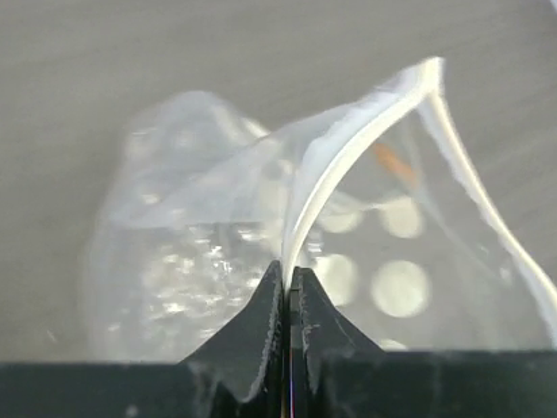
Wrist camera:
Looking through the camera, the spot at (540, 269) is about 17.6 in away.
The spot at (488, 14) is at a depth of 20.8 in.
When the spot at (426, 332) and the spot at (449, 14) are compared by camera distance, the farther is the spot at (449, 14).
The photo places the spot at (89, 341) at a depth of 12.8 in.
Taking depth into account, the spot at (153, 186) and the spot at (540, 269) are 12.9 in apart.
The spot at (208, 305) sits 13.8 in from the camera.
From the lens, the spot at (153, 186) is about 14.4 in away.
